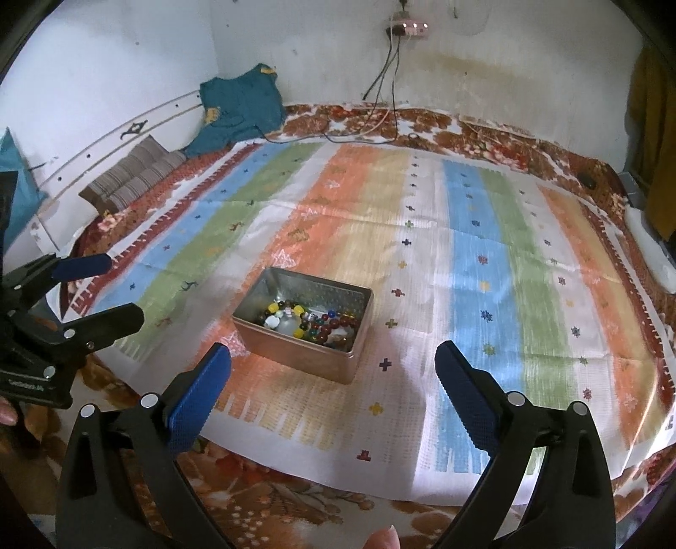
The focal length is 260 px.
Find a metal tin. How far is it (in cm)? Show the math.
Pixel: (275, 284)
Opposite edges: (288, 366), (312, 276)
Apparent size = √((312 - 288)² + (366 - 276)²) = 93 px
Actual size ≈ 11.2 cm
Depth = focal length · actual size / apparent size = 260 · 11.2 / 93 = 31.3 cm
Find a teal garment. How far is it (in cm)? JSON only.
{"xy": [247, 101], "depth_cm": 91.3}
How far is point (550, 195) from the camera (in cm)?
58.0
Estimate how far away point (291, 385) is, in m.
0.27
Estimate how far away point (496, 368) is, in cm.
27.3
